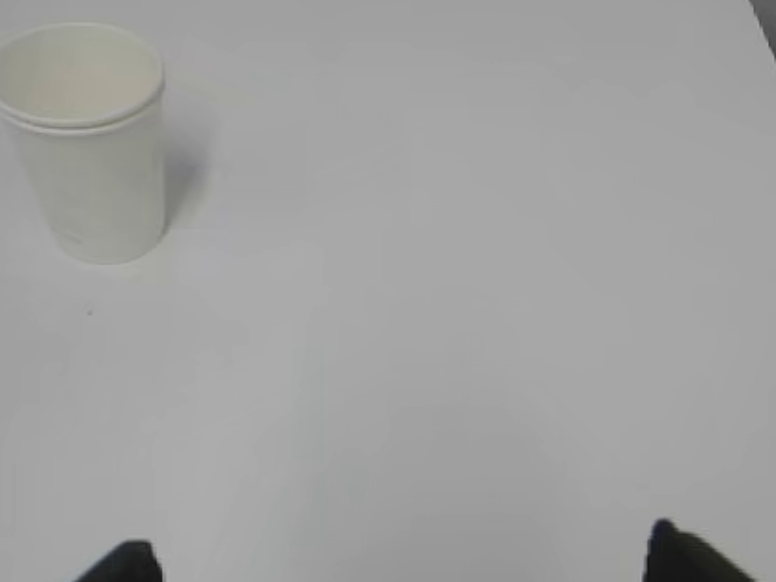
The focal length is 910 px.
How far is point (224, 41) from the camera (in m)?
0.566
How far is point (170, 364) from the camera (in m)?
0.410
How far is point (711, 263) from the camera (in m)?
0.478
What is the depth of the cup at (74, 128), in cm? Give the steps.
True size ≈ 10.4 cm
Edges: (73, 23), (77, 258)
Size in the image = √((77 - 73)² + (258 - 23)²) = 235 px
Distance = focal length · true size / size in the image = 910 · 10.4 / 235 = 40.3 cm
